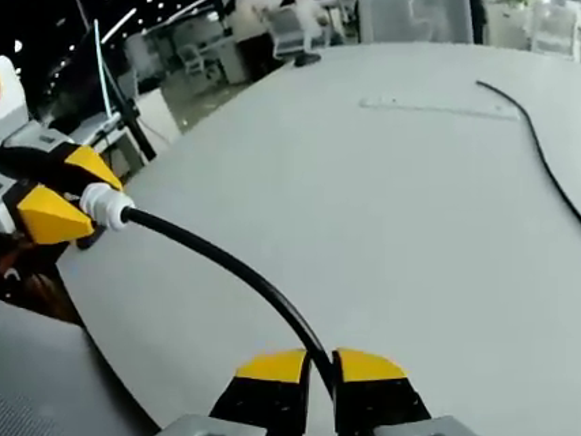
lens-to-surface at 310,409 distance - 0.18 meters.
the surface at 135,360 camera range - 0.25 meters.
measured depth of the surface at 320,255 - 0.28 meters.
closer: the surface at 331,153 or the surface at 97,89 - The surface at 331,153.
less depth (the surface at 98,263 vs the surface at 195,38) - The surface at 98,263.
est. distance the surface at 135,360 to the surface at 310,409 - 0.19 meters.
